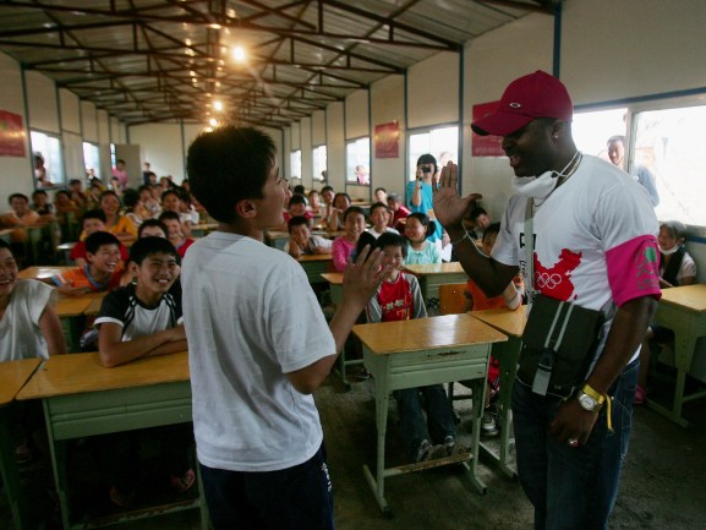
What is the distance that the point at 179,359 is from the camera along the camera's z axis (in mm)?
2088

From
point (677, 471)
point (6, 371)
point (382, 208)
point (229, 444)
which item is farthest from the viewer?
point (382, 208)

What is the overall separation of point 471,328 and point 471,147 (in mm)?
4844

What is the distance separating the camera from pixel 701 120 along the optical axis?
3.51 meters

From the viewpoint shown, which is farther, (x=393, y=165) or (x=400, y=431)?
(x=393, y=165)

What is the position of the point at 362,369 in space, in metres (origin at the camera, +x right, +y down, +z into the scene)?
(0.08, 0.80, 3.80)

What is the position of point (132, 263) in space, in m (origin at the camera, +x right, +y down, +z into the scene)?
(-1.01, -0.01, 2.31)

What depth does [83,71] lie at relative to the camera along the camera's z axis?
8914 mm

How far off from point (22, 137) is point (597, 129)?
9.02 m

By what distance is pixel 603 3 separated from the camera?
4.30 m

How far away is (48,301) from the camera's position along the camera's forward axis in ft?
7.63

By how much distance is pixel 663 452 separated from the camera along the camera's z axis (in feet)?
8.82

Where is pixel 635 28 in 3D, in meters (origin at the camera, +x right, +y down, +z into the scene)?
(2.32, -1.94, 3.99)

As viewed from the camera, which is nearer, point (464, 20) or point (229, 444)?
point (229, 444)

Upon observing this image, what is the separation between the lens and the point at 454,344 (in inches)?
86.0

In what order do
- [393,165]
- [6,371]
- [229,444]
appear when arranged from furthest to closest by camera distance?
[393,165], [6,371], [229,444]

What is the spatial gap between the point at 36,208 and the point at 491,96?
23.6ft

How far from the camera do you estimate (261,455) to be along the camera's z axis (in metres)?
1.04

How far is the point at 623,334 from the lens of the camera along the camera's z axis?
104cm

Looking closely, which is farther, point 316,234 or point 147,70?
point 147,70

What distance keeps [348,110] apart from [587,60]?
26.8 ft

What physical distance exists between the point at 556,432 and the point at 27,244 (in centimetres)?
734

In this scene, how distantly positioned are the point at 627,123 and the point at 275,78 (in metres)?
8.50
